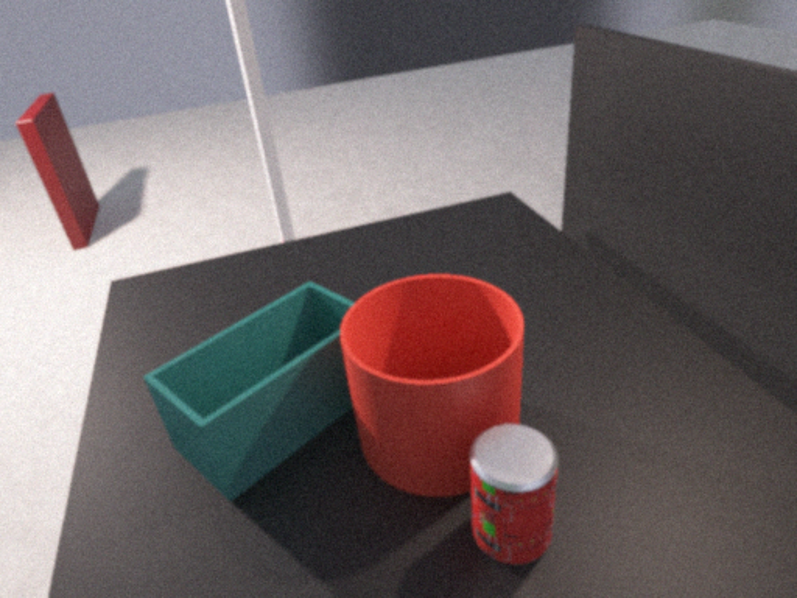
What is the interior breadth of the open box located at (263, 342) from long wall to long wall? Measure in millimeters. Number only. 105
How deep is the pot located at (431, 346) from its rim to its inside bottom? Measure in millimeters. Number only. 152
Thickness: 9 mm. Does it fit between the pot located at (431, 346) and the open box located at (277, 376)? yes
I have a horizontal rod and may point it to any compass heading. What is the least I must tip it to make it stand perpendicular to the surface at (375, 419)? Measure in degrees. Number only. 1
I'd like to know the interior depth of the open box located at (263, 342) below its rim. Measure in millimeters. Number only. 104
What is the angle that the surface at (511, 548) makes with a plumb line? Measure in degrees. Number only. 0
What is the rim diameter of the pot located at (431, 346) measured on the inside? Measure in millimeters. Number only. 175
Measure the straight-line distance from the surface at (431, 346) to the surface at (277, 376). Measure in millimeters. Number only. 199
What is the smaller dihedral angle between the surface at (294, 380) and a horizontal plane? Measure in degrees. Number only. 90
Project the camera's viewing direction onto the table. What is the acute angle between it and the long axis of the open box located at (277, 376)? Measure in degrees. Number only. 47
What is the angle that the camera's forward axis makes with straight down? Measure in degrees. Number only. 57
